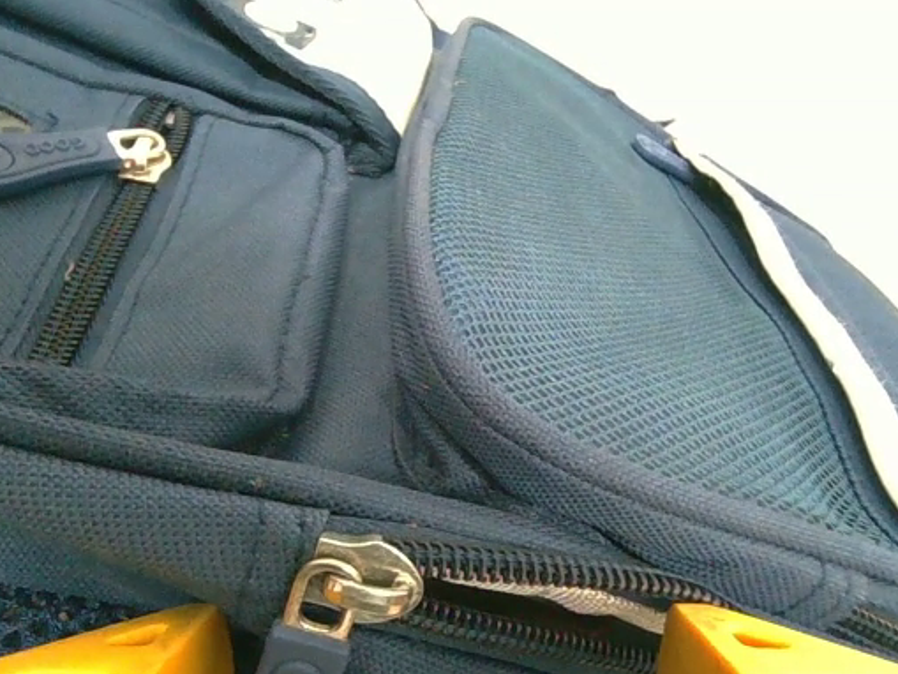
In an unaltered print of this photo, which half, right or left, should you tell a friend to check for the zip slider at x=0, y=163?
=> left
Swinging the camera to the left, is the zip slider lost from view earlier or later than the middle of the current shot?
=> later
